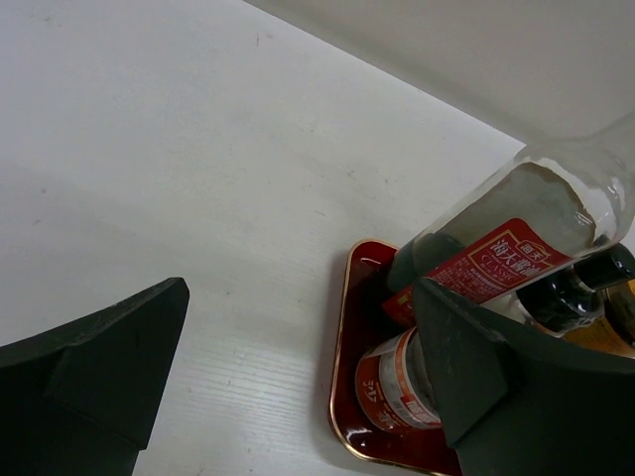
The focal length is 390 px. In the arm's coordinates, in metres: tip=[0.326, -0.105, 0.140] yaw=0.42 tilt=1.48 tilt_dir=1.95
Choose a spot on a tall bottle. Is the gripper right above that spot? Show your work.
Tall bottle: at (557, 205)
Spot straight below the gripper: (218, 371)
Error right in the picture ~ 0.113 m
Error up in the picture ~ 0.046 m
Picture right, in the arm's axes = (cos(yaw), sin(yaw)) = (cos(0.42), sin(0.42)) = (0.913, 0.408)
Picture up, in the arm's axes = (-sin(yaw), cos(yaw)) = (-0.408, 0.913)
Move = error right * picture right + error up * picture up = 0.113 * (0.913, 0.408) + 0.046 * (-0.408, 0.913) = (0.084, 0.088) m
Goal = tip + move = (0.326, -0.105) + (0.084, 0.088) = (0.410, -0.017) m
Distance to move = sqrt(0.084**2 + 0.088**2) = 0.122 m
Lined up (within 0.02 m)? 0.122 >= 0.02, so no
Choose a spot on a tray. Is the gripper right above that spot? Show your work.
Tray: at (422, 451)
Spot straight below the gripper: (218, 371)
Error right in the picture ~ 0.149 m
Error up in the picture ~ -0.040 m
Picture right, in the arm's axes = (cos(yaw), sin(yaw)) = (cos(0.42), sin(0.42)) = (0.913, 0.408)
Picture up, in the arm's axes = (-sin(yaw), cos(yaw)) = (-0.408, 0.913)
Move = error right * picture right + error up * picture up = 0.149 * (0.913, 0.408) + (-0.040) * (-0.408, 0.913) = (0.152, 0.024) m
Goal = tip + move = (0.326, -0.105) + (0.152, 0.024) = (0.478, -0.081) m
Distance to move = sqrt(0.152**2 + 0.024**2) = 0.154 m
Lined up (within 0.02 m)? 0.154 >= 0.02, so no
